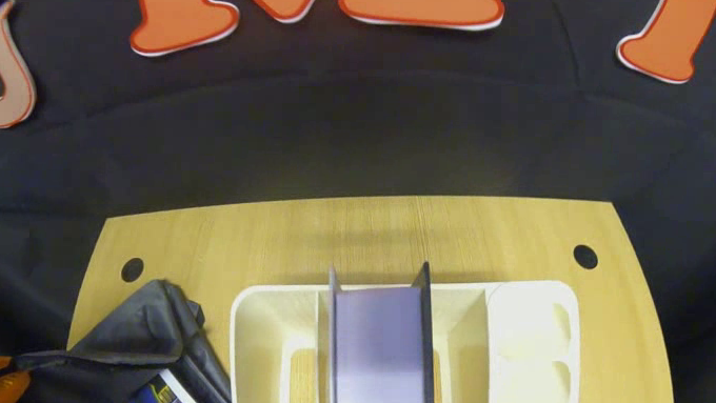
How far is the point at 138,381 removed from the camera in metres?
0.338

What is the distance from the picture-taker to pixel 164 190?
1.700 feet

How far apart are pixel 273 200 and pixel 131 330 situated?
0.366 metres

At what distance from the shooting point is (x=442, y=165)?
0.522 m

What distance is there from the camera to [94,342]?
0.390 metres

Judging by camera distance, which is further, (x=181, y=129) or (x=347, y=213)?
(x=347, y=213)

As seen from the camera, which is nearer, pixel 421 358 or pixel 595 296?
pixel 421 358

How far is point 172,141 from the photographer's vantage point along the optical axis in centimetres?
42.9

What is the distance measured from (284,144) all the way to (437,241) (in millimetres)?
305

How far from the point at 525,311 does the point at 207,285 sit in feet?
1.587

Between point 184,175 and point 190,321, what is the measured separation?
10.44 inches

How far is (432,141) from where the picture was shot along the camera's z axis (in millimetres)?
465

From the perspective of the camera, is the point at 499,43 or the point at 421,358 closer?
the point at 421,358

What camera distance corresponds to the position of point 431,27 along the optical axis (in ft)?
0.966

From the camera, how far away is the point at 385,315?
0.374ft

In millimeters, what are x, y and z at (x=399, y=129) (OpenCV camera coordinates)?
(54, -111, 445)

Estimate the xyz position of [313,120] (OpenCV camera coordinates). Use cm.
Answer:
(-5.8, -12.2, 42.8)

